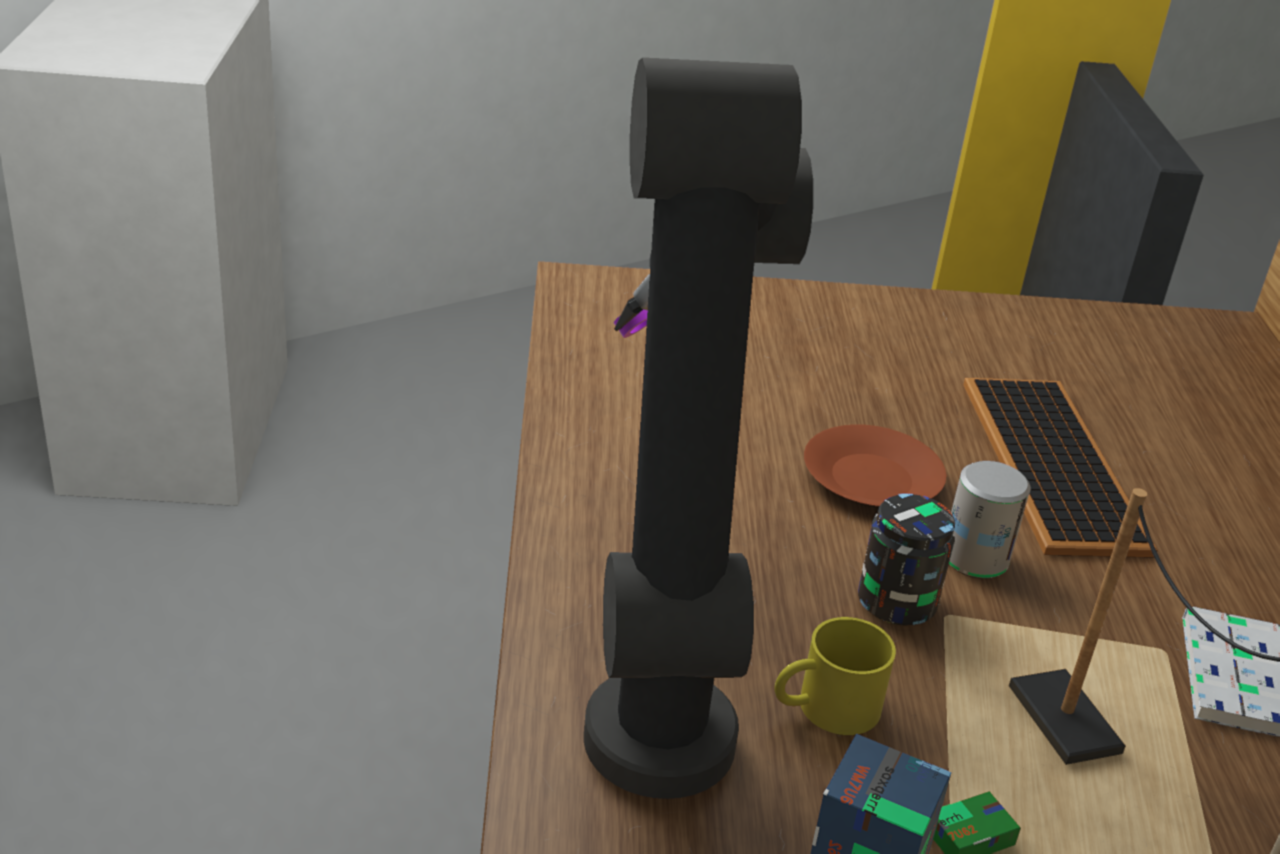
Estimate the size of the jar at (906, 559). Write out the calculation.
Real size ≈ 13.5 cm
Endpoints: (893, 623), (921, 495)
Apparent size = √((921 - 893)² + (623 - 495)²) = 131 px
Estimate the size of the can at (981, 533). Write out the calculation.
Real size ≈ 12.5 cm
Endpoints: (971, 576), (1000, 463)
Apparent size = √((1000 - 971)² + (576 - 463)²) = 117 px
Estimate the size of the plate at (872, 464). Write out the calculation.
Real size ≈ 16.8 cm
Endpoints: (804, 451), (945, 479)
Apparent size = √((945 - 804)² + (479 - 451)²) = 144 px
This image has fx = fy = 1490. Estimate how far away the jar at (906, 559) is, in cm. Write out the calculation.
Depth = focal length · real size / apparent size = 1490 · 13.5 / 131 = 153.5 cm
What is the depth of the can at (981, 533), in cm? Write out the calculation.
Depth = focal length · real size / apparent size = 1490 · 12.5 / 117 = 159.2 cm
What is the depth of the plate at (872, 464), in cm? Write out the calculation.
Depth = focal length · real size / apparent size = 1490 · 16.8 / 144 = 173.8 cm
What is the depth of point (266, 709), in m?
2.637
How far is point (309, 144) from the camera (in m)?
3.452
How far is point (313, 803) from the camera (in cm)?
246.8
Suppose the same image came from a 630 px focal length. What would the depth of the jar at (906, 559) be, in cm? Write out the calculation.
Depth = focal length · real size / apparent size = 630 · 13.5 / 131 = 64.9 cm
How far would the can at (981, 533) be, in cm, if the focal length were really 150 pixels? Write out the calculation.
Depth = focal length · real size / apparent size = 150 · 12.5 / 117 = 16.0 cm
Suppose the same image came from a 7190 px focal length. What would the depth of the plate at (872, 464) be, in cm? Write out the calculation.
Depth = focal length · real size / apparent size = 7190 · 16.8 / 144 = 838.8 cm
